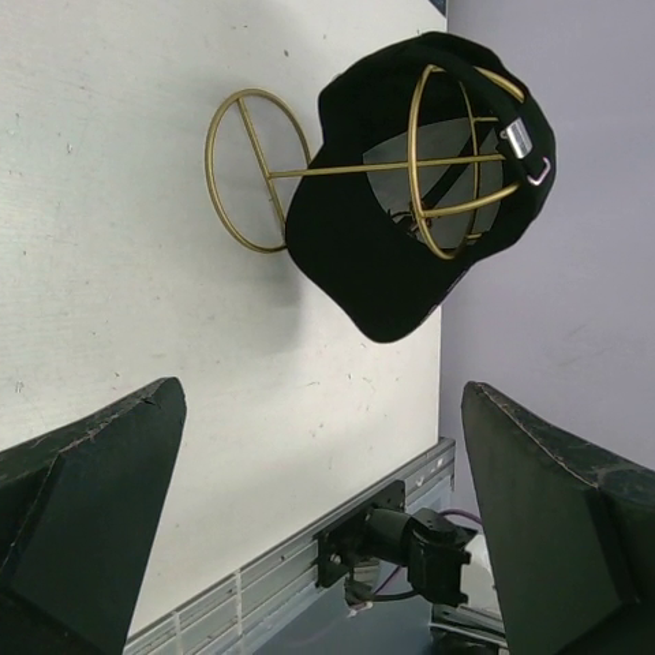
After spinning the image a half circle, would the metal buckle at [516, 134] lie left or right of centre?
left
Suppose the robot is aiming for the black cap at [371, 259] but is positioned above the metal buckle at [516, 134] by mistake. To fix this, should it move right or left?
left
